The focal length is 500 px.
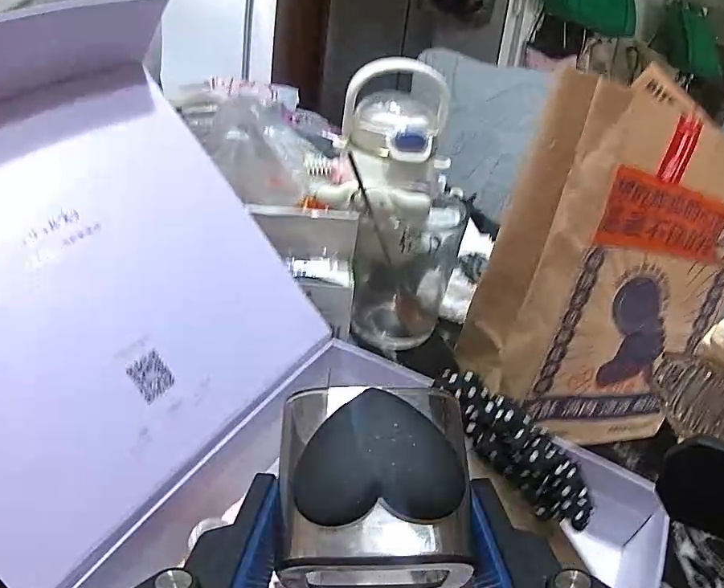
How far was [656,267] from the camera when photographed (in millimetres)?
244

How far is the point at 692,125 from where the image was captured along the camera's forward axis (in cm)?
19.6

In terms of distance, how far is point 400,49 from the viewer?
2.838 metres

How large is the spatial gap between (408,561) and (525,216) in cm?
22.6

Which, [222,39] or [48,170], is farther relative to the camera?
[222,39]

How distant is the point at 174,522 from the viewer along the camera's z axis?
7.85 inches

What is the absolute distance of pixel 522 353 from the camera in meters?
0.272

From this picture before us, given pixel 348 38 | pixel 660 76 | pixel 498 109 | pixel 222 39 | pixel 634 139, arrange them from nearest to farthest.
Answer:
pixel 634 139 → pixel 660 76 → pixel 498 109 → pixel 222 39 → pixel 348 38

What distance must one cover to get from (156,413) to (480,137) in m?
0.655

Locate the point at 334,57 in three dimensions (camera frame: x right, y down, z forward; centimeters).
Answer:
(-20.6, -179.5, 342.5)

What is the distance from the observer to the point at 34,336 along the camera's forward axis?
177 millimetres

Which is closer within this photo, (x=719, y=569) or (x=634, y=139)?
(x=634, y=139)

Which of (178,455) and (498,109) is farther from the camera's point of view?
(498,109)

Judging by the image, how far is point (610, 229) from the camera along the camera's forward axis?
223 millimetres

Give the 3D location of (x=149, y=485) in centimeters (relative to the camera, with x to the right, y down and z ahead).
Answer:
(-9.2, 8.0, 18.7)

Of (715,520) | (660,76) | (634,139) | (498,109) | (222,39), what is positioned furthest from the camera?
(222,39)

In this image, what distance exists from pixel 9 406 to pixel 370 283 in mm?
273

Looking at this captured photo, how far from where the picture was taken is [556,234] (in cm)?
24.1

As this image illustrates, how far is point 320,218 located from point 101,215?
146mm

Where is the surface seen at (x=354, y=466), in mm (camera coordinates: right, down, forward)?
(-1, 34, 94)

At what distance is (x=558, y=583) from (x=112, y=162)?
0.870 feet

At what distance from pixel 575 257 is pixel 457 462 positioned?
166 mm

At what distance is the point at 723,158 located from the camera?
0.207 metres
